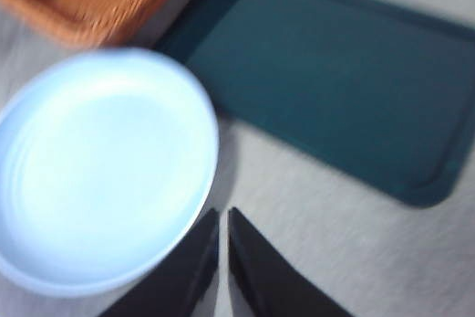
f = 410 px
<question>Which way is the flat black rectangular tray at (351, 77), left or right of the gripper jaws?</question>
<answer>Right</answer>
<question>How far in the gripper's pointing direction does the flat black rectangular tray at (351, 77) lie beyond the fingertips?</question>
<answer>Approx. 22.2 centimeters</answer>
